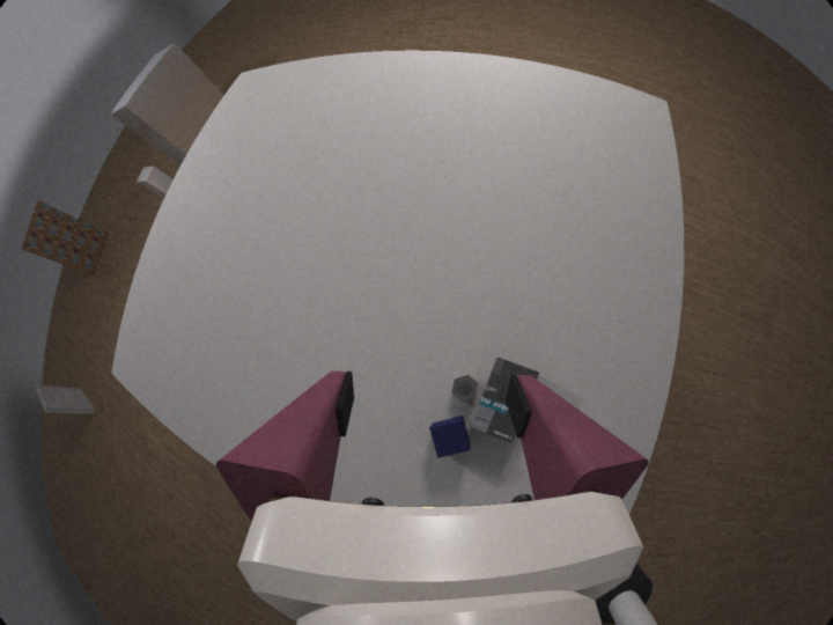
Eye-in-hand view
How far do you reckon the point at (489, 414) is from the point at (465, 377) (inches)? 1.9
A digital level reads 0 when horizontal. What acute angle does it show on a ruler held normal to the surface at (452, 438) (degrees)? 90
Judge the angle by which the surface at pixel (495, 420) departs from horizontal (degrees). 0
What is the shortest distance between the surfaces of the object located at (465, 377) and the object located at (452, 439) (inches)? 0.6
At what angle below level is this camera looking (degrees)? 75
